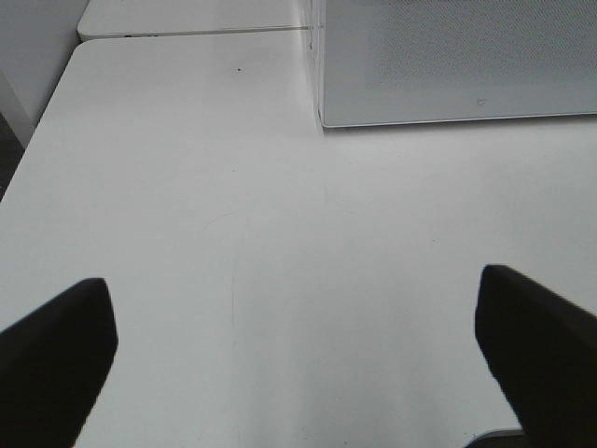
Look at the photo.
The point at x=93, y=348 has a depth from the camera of 11 cm.
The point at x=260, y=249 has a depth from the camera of 44 cm.
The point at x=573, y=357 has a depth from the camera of 8 cm.
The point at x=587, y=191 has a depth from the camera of 48 cm.
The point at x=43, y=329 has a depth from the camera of 9 cm.
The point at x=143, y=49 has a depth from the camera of 68 cm.
